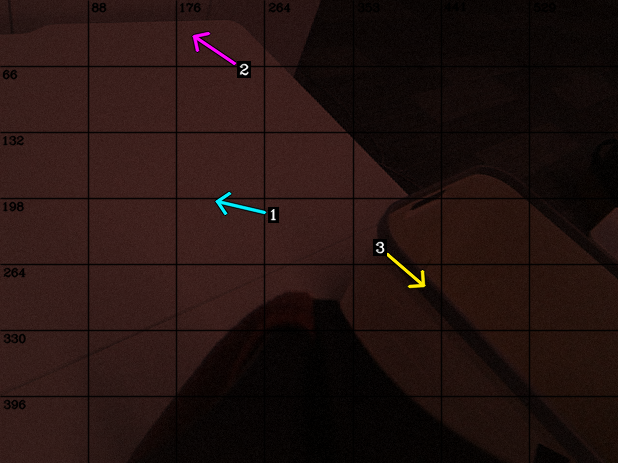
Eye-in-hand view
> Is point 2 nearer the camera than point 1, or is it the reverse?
point 1
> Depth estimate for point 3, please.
~43.0 centimeters
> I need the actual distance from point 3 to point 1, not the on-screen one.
~36.4 centimeters
